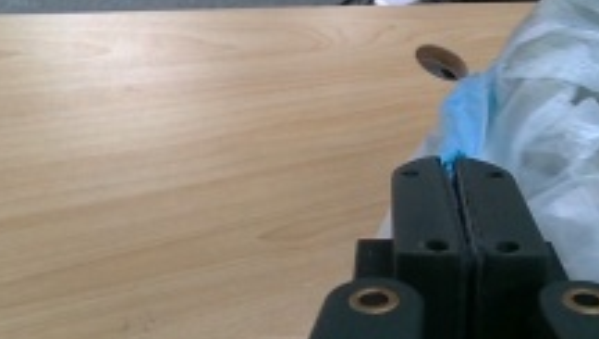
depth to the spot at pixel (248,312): 30.5 cm
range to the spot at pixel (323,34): 50.0 cm
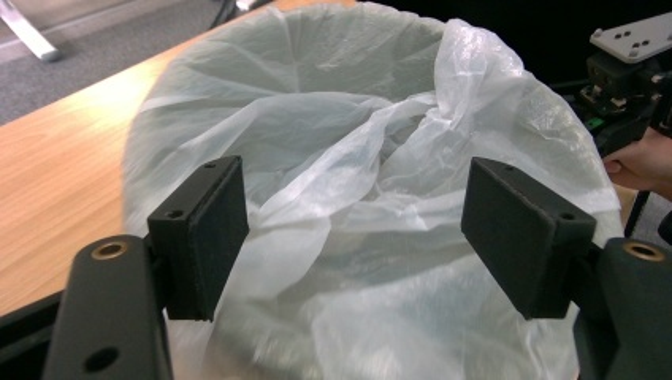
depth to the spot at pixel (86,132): 38.2 cm
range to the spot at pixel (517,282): 8.5 cm
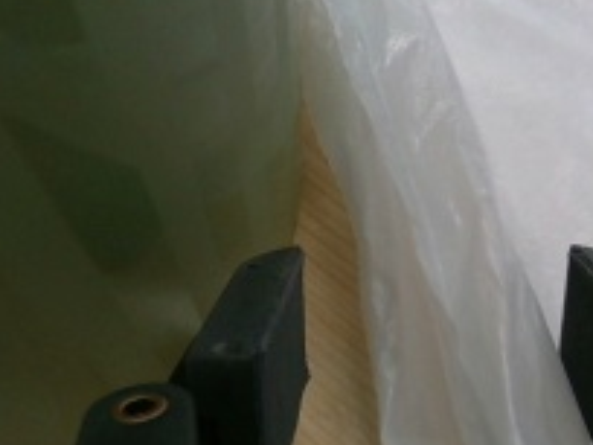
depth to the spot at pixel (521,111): 16.7 cm
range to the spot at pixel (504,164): 15.6 cm
